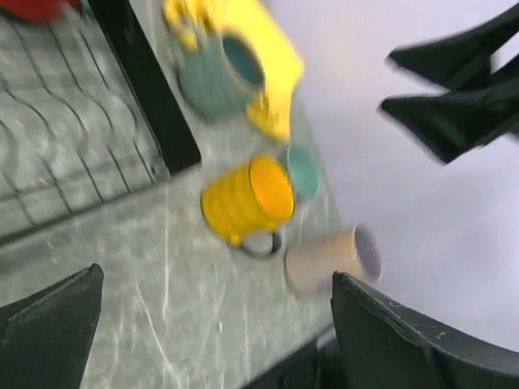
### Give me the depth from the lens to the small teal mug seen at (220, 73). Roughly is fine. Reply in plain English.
Roughly 49 cm.

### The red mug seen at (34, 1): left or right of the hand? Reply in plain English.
Left!

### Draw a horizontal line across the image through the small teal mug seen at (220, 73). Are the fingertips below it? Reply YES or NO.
YES.

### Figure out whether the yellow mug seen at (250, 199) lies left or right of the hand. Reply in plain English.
Pretty sure it's right.

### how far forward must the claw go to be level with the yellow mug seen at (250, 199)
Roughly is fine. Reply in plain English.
About 23 cm, forward only.

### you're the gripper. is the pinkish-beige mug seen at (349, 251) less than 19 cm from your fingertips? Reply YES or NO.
NO

